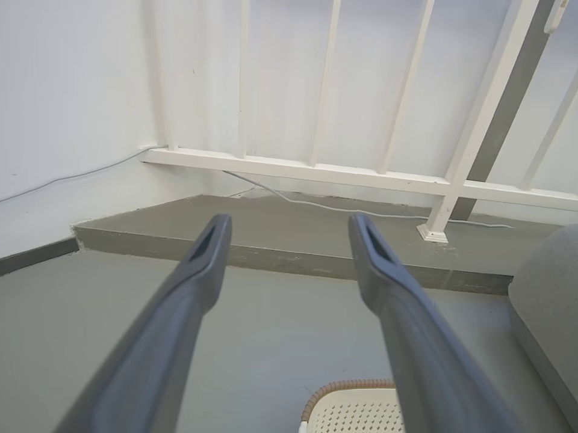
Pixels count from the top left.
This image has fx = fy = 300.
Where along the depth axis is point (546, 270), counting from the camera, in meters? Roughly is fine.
about 0.58 m

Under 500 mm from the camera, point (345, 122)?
no

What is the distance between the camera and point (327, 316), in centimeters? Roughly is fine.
about 71 cm

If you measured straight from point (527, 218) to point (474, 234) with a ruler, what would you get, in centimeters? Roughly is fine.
about 30 cm

